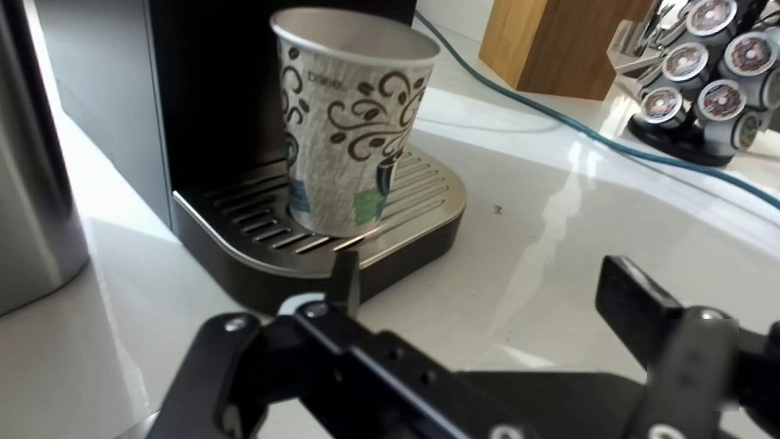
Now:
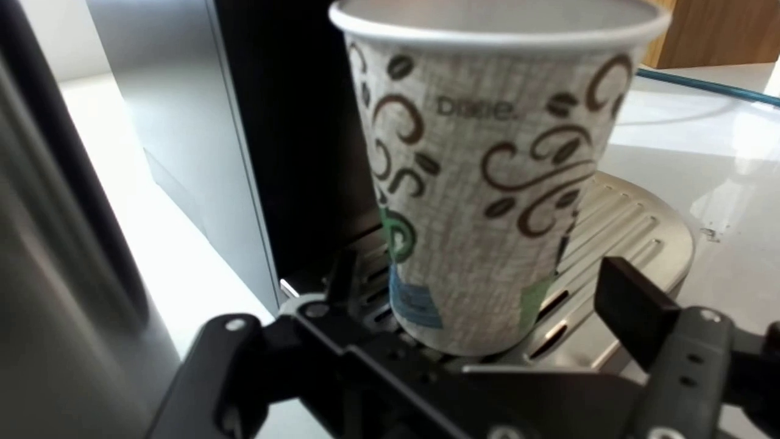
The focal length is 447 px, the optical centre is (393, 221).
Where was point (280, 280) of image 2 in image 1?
[173, 192]
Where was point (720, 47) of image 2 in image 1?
[563, 81]
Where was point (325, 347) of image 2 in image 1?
on the gripper
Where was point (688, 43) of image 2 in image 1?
[540, 74]
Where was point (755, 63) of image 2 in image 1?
[588, 99]
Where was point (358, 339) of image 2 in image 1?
on the gripper
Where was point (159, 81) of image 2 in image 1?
[88, 31]
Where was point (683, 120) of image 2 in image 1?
[516, 131]
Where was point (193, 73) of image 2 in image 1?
[122, 33]
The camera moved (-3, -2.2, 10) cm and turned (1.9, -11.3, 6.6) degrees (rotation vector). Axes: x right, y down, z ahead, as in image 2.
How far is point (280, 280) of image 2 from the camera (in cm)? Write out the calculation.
Same point in image 1: (173, 192)
Lens distortion: small
Corrected for the turn = (173, 192) rotated by (-1.9, 11.3, -6.6) degrees = (273, 227)
Shift in y = 227 - 280 = -53 px
Pixels from centre = 227 - 221 = 6 px
Depth = (focal length * move down - pixels from centre * move ahead) / shift = (447 * (-2.2) - 6 * 10) / (-53) = (-983.4 - 60) / (-53) = -1043.4 / (-53) = 19.7 cm
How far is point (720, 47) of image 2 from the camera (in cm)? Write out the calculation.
Same point in image 1: (563, 81)
Lens distortion: small
Corrected for the turn = (563, 81) rotated by (-1.9, 11.3, -6.6) degrees = (652, 59)
Shift in x = 652 - 720 = -68 px
Pixels from centre = 652 - 393 = 259 px
Depth = (focal length * move right - pixels from centre * move ahead) / shift = (447 * (-3) - 259 * 10) / (-68) = (-1341 - 2590) / (-68) = -3931 / (-68) = 57.8 cm
